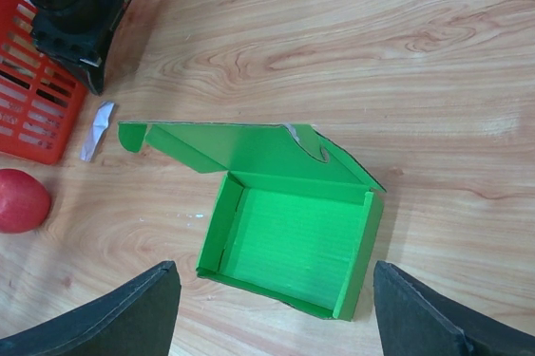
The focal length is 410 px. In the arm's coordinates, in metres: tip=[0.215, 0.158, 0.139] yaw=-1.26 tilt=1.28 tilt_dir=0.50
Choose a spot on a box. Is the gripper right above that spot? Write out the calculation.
Box: pixel (289, 243)
Going straight down, the gripper lands at: (380, 314)
Gap right in the image ≈ -0.064 m
Gap up in the image ≈ 0.056 m
Image right, in the arm's axes = (cos(yaw), sin(yaw)) = (cos(-1.26), sin(-1.26)) = (0.306, -0.952)
Image up, in the arm's axes = (-sin(yaw), cos(yaw)) = (0.952, 0.306)
Move = gap right × image right + gap up × image up = -0.064 × (0.306, -0.952) + 0.056 × (0.952, 0.306) = (0.034, 0.078) m
Goal = tip + move = (0.215, 0.158) + (0.034, 0.078) = (0.249, 0.236) m
Length of the move = √(0.034² + 0.078²) = 0.085 m
Lined up (within 0.02 m)? 0.085 ≥ 0.02, so no
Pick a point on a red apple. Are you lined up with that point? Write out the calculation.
Red apple: pixel (11, 198)
Going straight down, the gripper lands at: (380, 314)
Gap right in the image ≈ -0.406 m
Gap up in the image ≈ 0.153 m
Image right, in the arm's axes = (cos(yaw), sin(yaw)) = (cos(-1.26), sin(-1.26)) = (0.306, -0.952)
Image up, in the arm's axes = (-sin(yaw), cos(yaw)) = (0.952, 0.306)
Move = gap right × image right + gap up × image up = -0.406 × (0.306, -0.952) + 0.153 × (0.952, 0.306) = (0.021, 0.433) m
Goal = tip + move = (0.215, 0.158) + (0.021, 0.433) = (0.236, 0.591) m
Length of the move = √(0.021² + 0.433²) = 0.434 m
Lined up (within 0.02 m)? 0.434 ≥ 0.02, so no
